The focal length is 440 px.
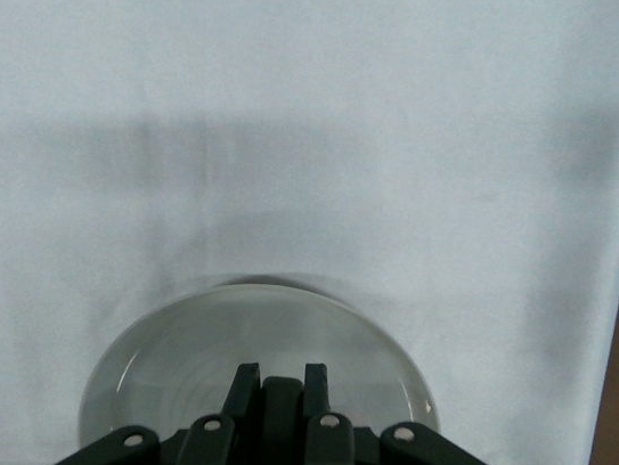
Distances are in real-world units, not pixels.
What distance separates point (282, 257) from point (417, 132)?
8.7cm

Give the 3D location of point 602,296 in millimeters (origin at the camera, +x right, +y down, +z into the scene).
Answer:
(145, 32, 217)

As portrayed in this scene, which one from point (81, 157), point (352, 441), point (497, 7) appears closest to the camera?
point (352, 441)

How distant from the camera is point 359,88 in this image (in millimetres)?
197

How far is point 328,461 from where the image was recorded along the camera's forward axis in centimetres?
9.8

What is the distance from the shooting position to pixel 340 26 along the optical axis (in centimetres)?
19.1

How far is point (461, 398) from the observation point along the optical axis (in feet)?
0.761

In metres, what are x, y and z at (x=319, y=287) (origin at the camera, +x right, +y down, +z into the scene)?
(0.005, 0.028, 0.221)

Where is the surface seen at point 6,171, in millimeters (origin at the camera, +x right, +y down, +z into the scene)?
(-147, -30, 212)

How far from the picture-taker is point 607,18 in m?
0.187

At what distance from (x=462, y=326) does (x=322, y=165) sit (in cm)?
10.8

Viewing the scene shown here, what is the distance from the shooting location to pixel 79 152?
0.683 ft

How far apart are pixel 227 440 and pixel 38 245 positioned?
16.5cm

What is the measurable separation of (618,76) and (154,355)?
0.255 m

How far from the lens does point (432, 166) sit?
20.5 cm

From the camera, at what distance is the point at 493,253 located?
21.3 centimetres

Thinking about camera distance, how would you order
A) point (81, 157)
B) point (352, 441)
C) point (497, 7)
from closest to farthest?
point (352, 441) < point (497, 7) < point (81, 157)

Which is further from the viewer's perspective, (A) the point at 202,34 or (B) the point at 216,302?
(B) the point at 216,302

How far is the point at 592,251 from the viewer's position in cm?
21.1

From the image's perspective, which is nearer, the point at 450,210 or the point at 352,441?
the point at 352,441

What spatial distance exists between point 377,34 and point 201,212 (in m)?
0.115

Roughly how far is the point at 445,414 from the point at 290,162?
156mm
